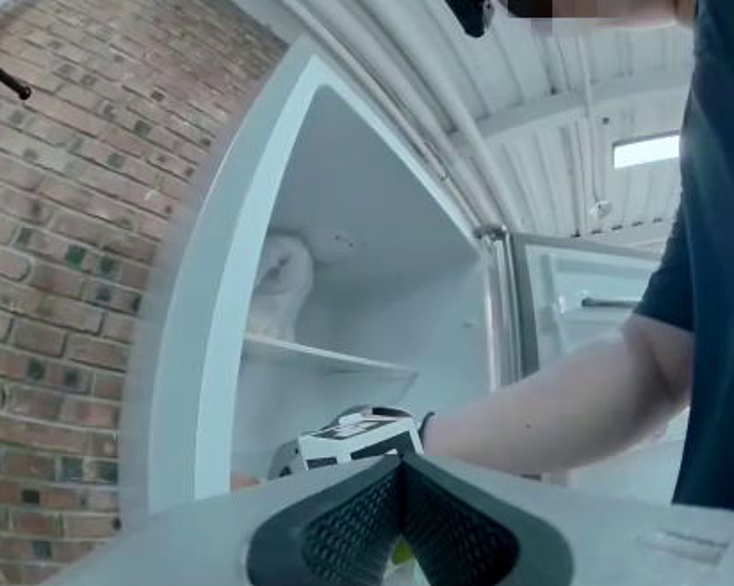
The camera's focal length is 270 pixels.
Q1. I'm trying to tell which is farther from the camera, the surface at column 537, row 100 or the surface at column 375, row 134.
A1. the surface at column 537, row 100

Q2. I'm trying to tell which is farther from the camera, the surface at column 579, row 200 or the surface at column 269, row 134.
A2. the surface at column 579, row 200

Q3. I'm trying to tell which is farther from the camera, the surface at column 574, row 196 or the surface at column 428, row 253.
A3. the surface at column 574, row 196

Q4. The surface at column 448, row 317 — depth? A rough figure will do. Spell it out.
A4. fifty-one centimetres

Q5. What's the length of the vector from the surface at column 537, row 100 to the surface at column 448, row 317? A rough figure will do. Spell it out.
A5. one hundred eighty-six centimetres

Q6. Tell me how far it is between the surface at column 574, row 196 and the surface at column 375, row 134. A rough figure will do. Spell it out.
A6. two hundred eighty-three centimetres

